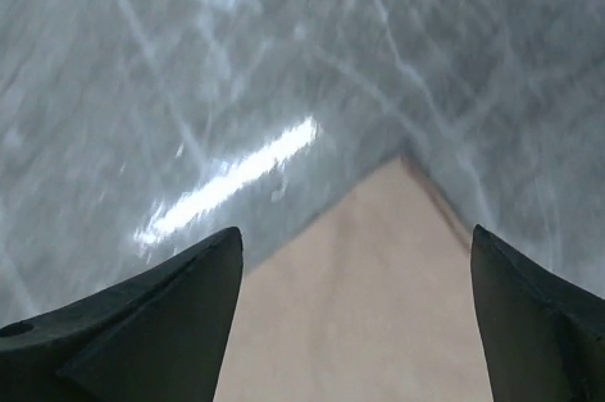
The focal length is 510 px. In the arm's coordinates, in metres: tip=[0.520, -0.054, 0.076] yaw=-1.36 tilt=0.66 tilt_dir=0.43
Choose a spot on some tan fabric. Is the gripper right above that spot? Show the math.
Tan fabric: at (354, 385)
Where the gripper would land: (383, 191)
Gap right in the picture ~ -0.013 m
Gap up in the picture ~ -0.093 m
Picture right, in the arm's axes = (cos(yaw), sin(yaw)) = (cos(-1.36), sin(-1.36)) = (0.209, -0.978)
Picture up, in the arm's axes = (-sin(yaw), cos(yaw)) = (0.978, 0.209)
Move = gap right * picture right + gap up * picture up = -0.013 * (0.209, -0.978) + (-0.093) * (0.978, 0.209) = (-0.094, -0.007) m
Target = tip + move = (0.520, -0.054) + (-0.094, -0.007) = (0.426, -0.061) m
Length of the move = sqrt((-0.094)**2 + (-0.007)**2) = 0.094 m
Lined up (within 0.02 m)? 0.094 >= 0.02, so no
